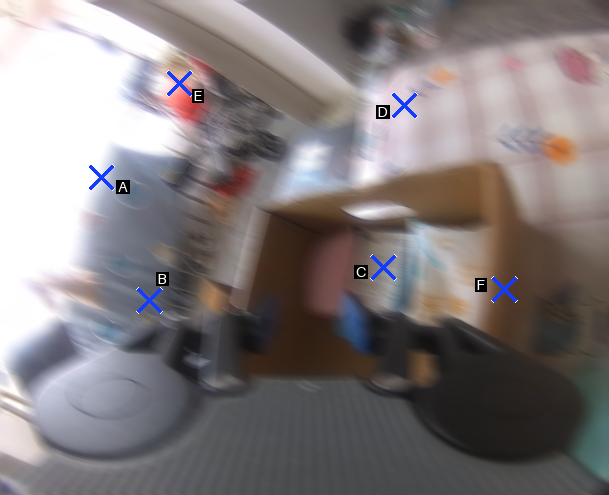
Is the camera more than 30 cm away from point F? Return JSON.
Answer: {"estimate": false}
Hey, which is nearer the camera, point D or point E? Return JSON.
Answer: {"estimate": "point D"}
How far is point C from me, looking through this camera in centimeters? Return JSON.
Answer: {"estimate_cm": 31.1}
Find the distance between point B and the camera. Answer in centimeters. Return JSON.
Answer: {"estimate_cm": 199.9}
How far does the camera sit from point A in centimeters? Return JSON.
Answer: {"estimate_cm": 174.9}
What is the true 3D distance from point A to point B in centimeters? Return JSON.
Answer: {"estimate_cm": 105.5}
